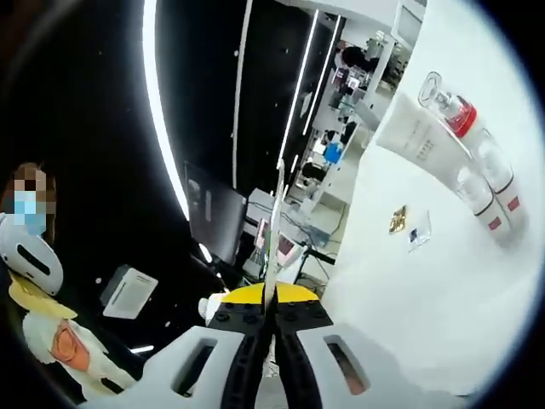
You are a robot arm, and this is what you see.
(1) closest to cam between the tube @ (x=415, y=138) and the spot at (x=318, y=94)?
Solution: the tube @ (x=415, y=138)
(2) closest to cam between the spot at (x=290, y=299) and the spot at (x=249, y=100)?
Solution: the spot at (x=290, y=299)
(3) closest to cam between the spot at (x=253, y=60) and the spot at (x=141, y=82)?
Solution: the spot at (x=141, y=82)
